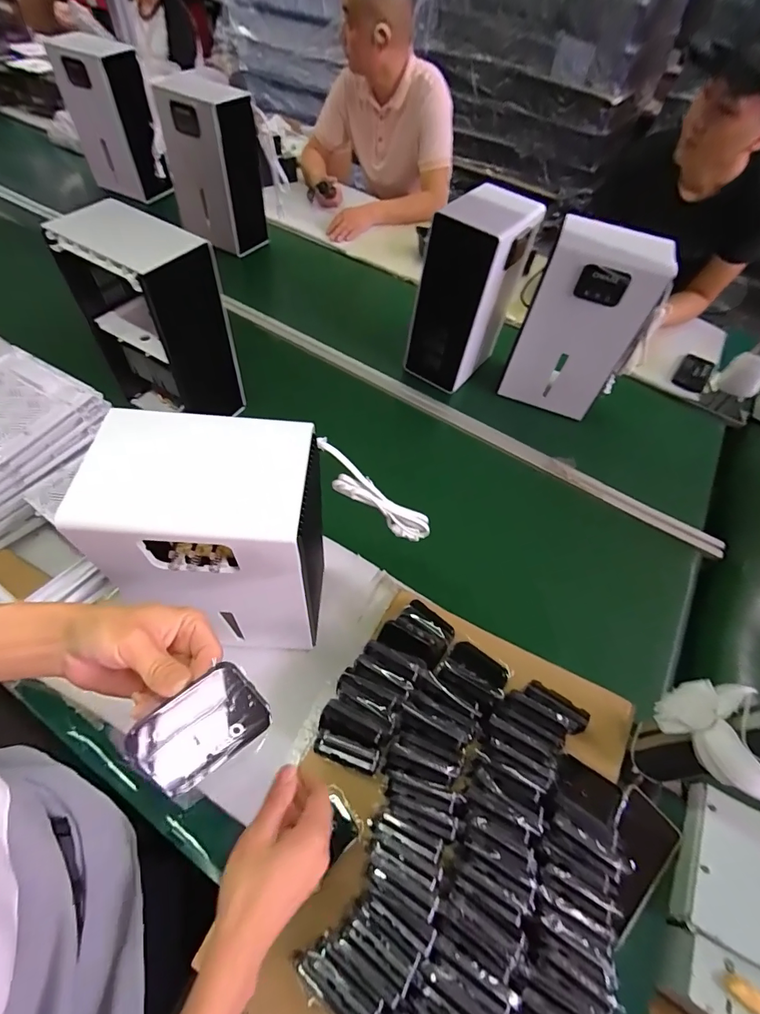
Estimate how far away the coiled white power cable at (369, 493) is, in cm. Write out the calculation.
Edges: (316, 444), (429, 533)
Real size ≈ 17.4 cm
Apparent size = √((429 - 316)² + (533 - 444)²) = 144 px
Focal length ≈ 430 px
Distance = focal length · real size / apparent size = 430 · 17.4 / 144 = 52.0 cm
